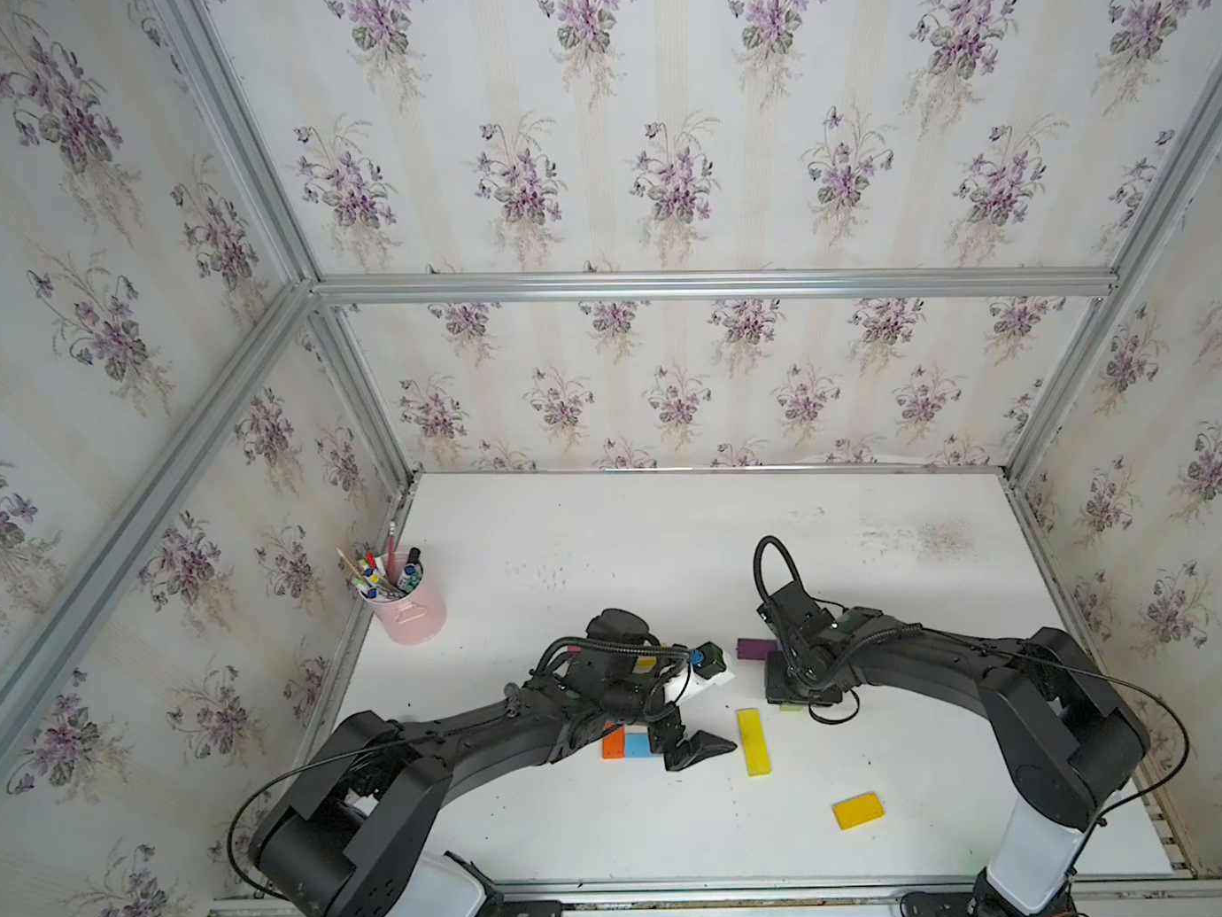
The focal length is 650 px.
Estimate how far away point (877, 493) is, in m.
1.24
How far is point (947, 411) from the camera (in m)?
1.21
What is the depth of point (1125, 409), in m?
1.01
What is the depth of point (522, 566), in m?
1.10
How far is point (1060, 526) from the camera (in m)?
1.18
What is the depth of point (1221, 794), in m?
0.82
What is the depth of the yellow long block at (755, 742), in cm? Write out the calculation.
True size: about 9.6 cm
Edge pixels: (749, 707), (761, 777)
Size in pixels = sqrt((761 - 749)^2 + (777 - 707)^2) = 71 px
Depth = focal length * true size / size in pixels = 650 * 9.6 / 71 = 87.9 cm
